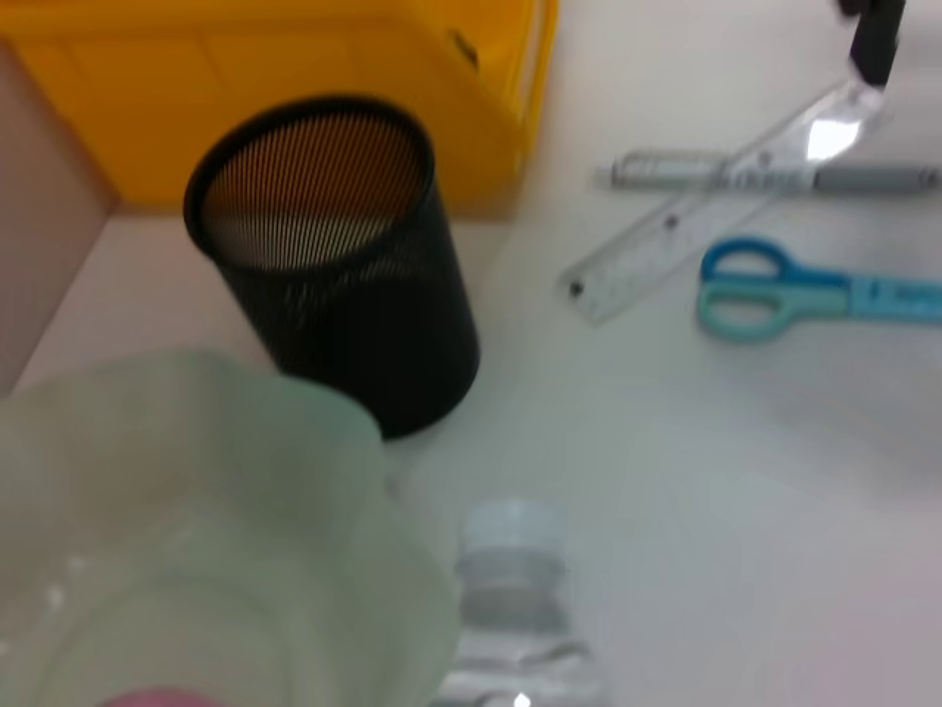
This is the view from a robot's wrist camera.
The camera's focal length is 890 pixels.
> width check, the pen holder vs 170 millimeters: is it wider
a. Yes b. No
b
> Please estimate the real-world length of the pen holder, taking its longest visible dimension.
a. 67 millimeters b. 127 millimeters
b
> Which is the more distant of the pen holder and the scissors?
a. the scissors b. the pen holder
a
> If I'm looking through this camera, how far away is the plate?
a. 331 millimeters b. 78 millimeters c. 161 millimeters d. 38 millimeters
a
